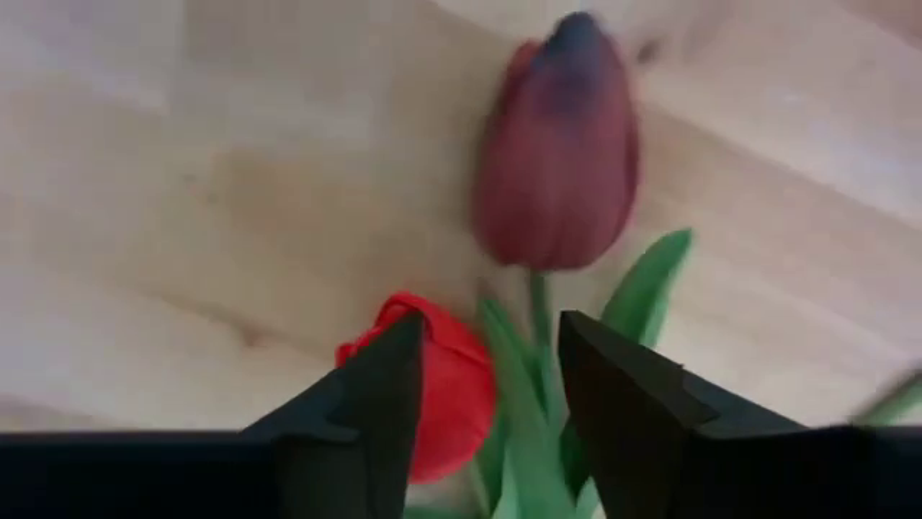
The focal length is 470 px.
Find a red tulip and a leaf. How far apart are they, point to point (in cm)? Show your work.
Red tulip: at (555, 188), depth ≈ 9.4 cm
Leaf: at (638, 303), depth ≈ 12.1 cm
Difference across the image ≈ 3.8 cm
Depth difference = 12.1 - 9.4 = 2.7 cm
Straight-line distance = sqrt(difference across the image^2 + depth difference^2) = sqrt(3.8^2 + 2.7^2) = 4.7 cm
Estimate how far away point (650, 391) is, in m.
0.068
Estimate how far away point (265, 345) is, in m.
0.131
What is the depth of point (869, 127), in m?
0.110
